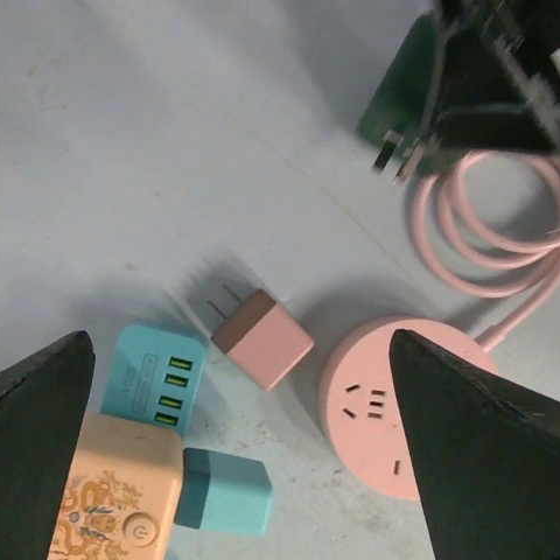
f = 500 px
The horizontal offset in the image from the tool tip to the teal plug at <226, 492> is 0.008 m to the left.
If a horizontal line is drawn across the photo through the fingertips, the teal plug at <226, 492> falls below it.
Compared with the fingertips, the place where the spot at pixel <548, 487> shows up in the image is lower.
